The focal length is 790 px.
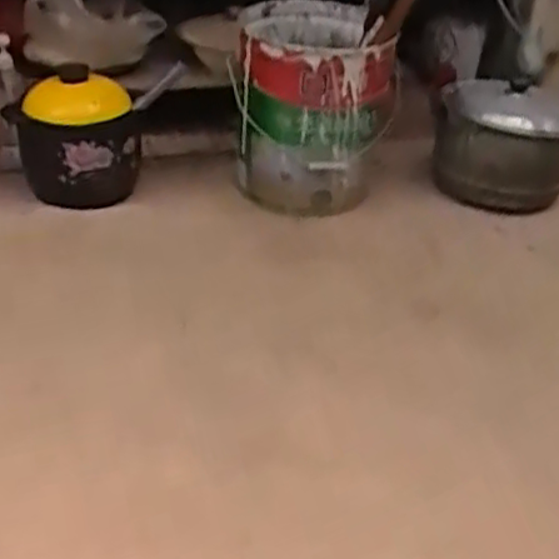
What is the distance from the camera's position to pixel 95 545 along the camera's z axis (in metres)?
0.895

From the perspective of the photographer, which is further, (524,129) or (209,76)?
(209,76)

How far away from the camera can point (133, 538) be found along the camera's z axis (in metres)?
0.904

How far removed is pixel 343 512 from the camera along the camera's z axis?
0.978 m

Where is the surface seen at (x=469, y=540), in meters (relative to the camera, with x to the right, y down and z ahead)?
(0.231, 0.318, 0.958)

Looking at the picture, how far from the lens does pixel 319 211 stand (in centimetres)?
150.4

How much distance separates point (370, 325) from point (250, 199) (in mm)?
368

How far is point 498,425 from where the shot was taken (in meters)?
1.115

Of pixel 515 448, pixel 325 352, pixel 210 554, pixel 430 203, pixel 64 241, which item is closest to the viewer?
pixel 210 554

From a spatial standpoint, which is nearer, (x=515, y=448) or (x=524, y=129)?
(x=515, y=448)

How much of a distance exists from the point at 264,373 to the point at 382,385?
17.4 centimetres

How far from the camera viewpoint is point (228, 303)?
4.069 ft

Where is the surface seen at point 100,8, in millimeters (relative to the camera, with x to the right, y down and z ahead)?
(-362, -549, 1594)

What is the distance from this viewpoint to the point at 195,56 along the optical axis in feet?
5.350

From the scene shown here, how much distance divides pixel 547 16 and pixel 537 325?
787mm

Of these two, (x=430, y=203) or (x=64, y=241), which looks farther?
(x=430, y=203)

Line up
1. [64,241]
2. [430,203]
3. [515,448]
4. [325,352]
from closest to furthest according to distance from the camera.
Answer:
[515,448] → [325,352] → [64,241] → [430,203]

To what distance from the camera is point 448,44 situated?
197.5cm

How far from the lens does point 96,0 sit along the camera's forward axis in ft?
5.175

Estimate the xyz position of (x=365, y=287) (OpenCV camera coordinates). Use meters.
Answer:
(0.142, 0.012, 1.293)

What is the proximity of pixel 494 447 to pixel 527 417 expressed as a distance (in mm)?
78

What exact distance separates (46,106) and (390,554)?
3.272ft

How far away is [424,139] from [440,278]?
1.977 feet
